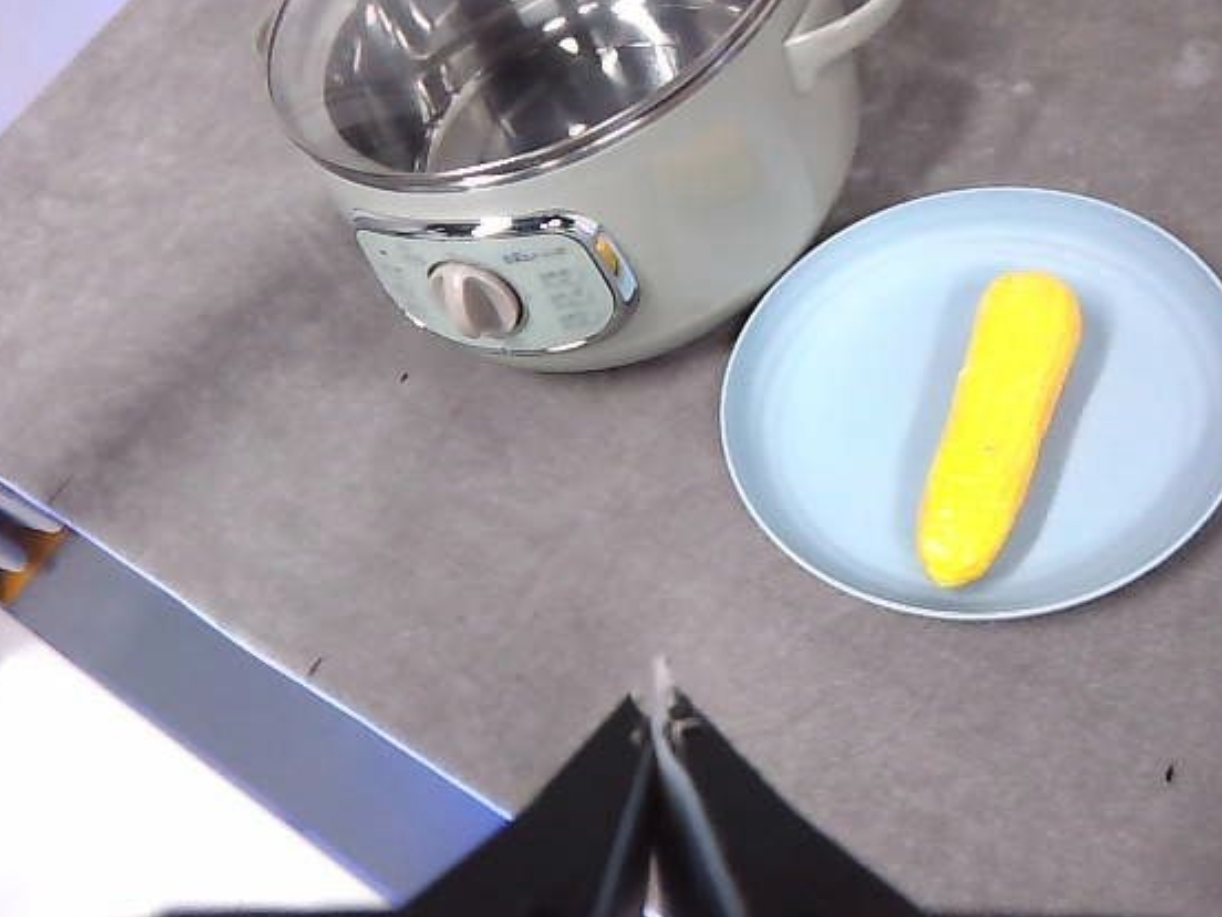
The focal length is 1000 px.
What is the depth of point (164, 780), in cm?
45.5
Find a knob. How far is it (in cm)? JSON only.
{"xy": [474, 295], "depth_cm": 40.1}
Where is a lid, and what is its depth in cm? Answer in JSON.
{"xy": [415, 94], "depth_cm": 48.6}
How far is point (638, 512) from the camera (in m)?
0.440
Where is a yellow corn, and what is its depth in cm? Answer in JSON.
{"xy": [1026, 333], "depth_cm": 37.8}
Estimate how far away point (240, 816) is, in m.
0.436
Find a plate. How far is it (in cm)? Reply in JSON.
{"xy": [848, 351], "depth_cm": 44.1}
